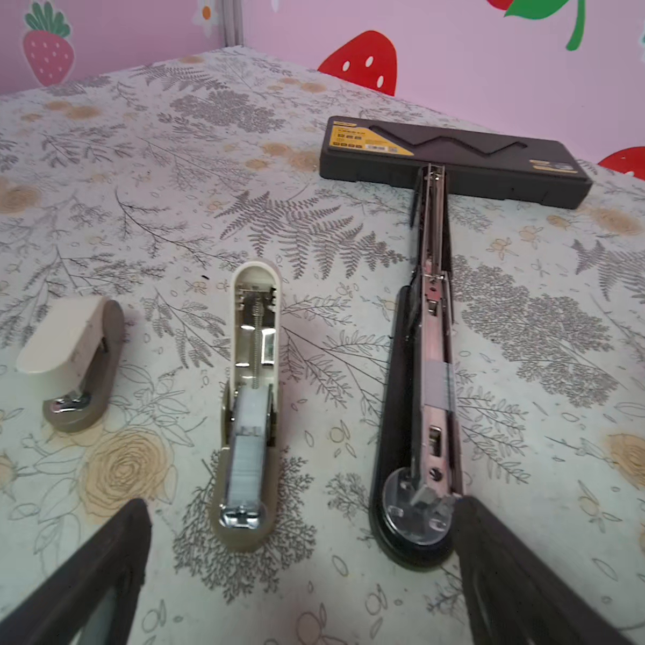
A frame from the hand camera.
Question: To bring the small beige stapler at (75, 358) to the middle of the view, should the image content be dragged right or left?
Answer: right

Question: Does the small beige stapler at (75, 358) fall inside the left half of the frame?
Answer: yes

